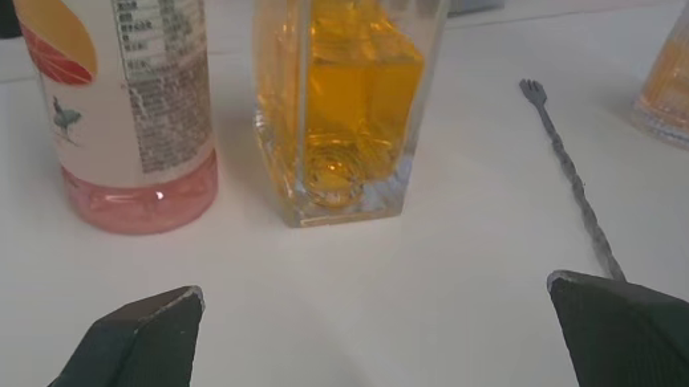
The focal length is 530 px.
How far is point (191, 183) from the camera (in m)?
0.207
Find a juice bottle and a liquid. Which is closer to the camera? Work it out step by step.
Juice bottle: pixel (106, 0), depth ≈ 15.3 cm
Liquid: pixel (365, 66), depth ≈ 18.5 cm
Comparison: 15.3 < 18.5
Closer to the camera: juice bottle
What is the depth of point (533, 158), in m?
0.286
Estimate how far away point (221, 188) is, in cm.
24.3
